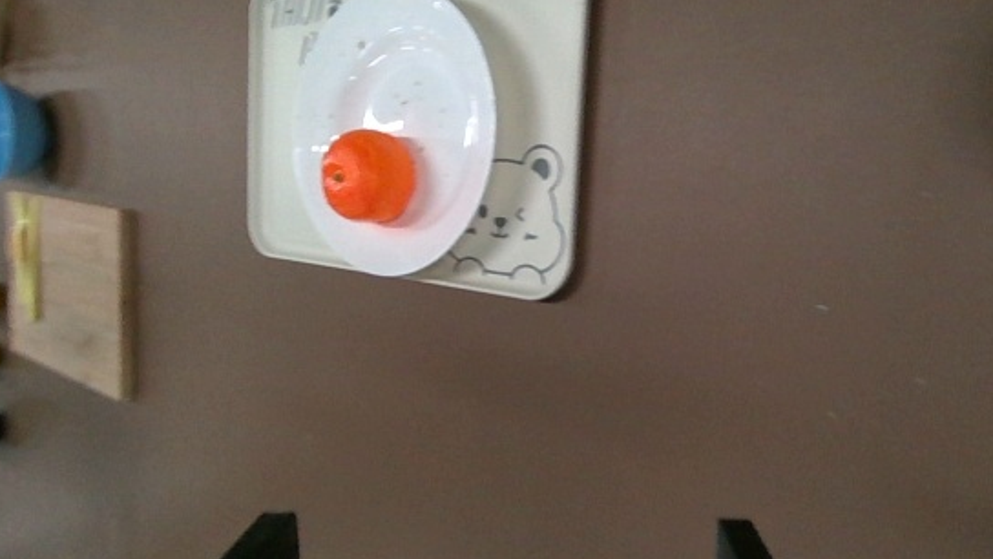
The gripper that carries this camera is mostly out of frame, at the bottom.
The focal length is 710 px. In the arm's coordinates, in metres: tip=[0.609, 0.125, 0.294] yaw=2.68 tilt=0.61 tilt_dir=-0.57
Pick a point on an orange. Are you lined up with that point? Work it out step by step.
Orange: pixel (371, 176)
Where the gripper would land, going straight down: (829, 351)
Error right in the picture ≈ -0.325 m
Error up in the picture ≈ 0.119 m
Picture right, in the arm's axes = (cos(yaw), sin(yaw)) = (cos(2.68), sin(2.68)) = (-0.895, 0.445)
Picture up, in the arm's axes = (-sin(yaw), cos(yaw)) = (-0.445, -0.895)
Move = error right * picture right + error up * picture up = -0.325 * (-0.895, 0.445) + 0.119 * (-0.445, -0.895) = (0.238, -0.251) m
New position = tip + move = (0.609, 0.125) + (0.238, -0.251) = (0.847, -0.126) m
Distance to move = sqrt(0.238^2 + (-0.251)^2) = 0.346 m
Lined up (within 0.02 m)? 0.346 >= 0.02, so no
